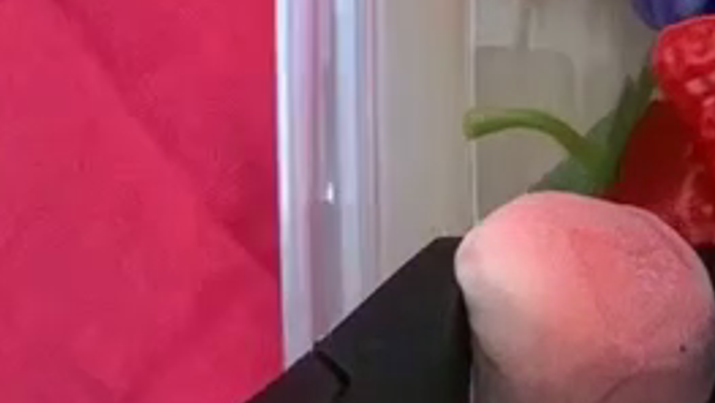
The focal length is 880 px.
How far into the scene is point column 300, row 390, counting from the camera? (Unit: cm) 7.1 cm.
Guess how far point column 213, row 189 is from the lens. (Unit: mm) 145 mm.
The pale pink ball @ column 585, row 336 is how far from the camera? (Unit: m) 0.082 m.
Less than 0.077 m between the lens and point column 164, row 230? No.
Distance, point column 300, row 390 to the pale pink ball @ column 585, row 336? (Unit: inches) 1.1 in.
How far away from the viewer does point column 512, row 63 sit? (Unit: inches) 5.4 in.
